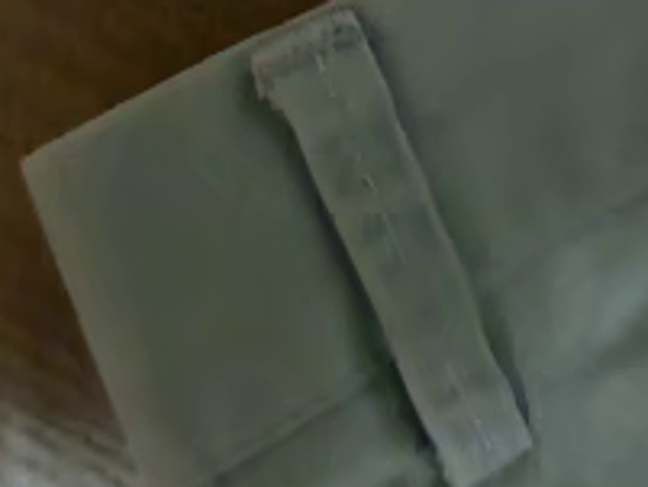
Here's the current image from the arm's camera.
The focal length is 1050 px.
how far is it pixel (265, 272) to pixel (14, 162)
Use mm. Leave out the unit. 31
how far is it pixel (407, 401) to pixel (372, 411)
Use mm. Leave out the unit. 4
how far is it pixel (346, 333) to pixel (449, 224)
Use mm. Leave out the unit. 16
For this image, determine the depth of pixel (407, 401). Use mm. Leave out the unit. 116
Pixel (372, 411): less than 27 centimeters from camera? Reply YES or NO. YES
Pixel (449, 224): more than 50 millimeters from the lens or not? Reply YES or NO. YES
